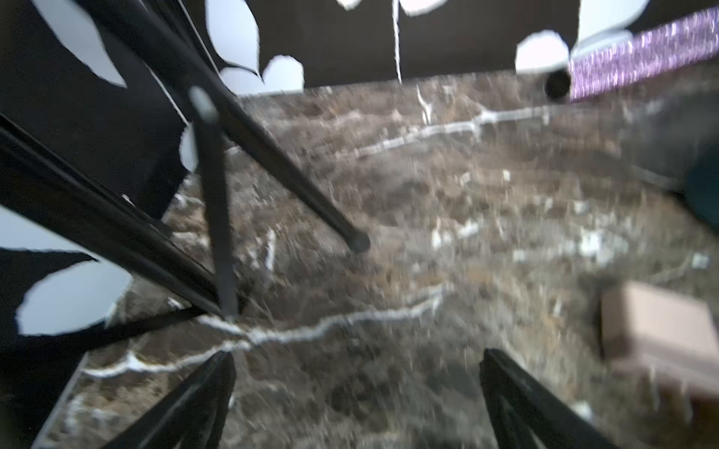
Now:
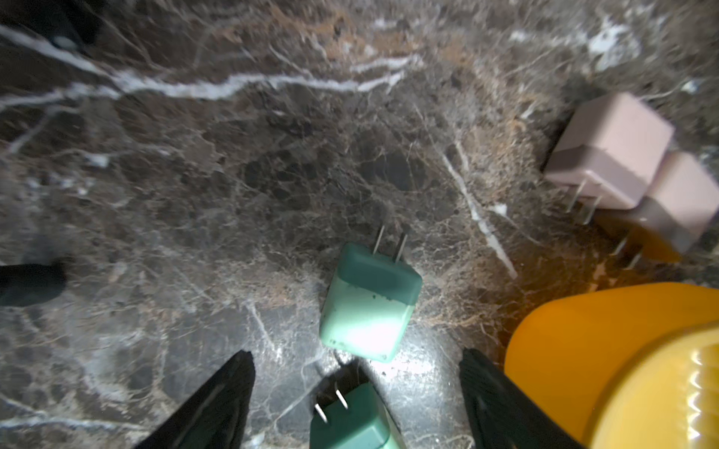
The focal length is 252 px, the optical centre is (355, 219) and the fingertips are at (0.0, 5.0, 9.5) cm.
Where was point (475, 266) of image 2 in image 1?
out of view
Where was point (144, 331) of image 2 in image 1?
out of view
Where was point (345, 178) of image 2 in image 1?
[415, 392]
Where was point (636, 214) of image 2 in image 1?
out of view
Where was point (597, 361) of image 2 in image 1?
out of view
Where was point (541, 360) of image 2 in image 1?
out of view
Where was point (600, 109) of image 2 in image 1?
[622, 297]
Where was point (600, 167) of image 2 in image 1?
[656, 351]
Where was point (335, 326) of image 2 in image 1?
out of view
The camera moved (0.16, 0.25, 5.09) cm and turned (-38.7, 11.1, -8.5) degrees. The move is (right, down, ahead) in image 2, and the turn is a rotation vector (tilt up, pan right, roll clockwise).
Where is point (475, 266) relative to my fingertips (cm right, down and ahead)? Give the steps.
In image 1: out of view, so can't triangulate
Estimated depth ≈ 15.1 cm
Right of the camera ≈ 7.2 cm
Down from the camera ≈ 2.6 cm
From the fingertips = (right, down, depth) − fingertips = (7.2, 2.6, 15.1) − (0.0, 5.0, 9.5) = (7.2, -2.4, 5.6) cm
Between the fingers? no
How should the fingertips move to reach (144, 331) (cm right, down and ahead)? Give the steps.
In image 1: out of view, so can't triangulate
Estimated depth ≈ 13.6 cm
Right of the camera ≈ -11.4 cm
Down from the camera ≈ 5.7 cm
From the fingertips = (right, down, depth) − fingertips = (-11.4, 5.7, 13.6) − (0.0, 5.0, 9.5) = (-11.4, 0.7, 4.1) cm
Between the fingers? no
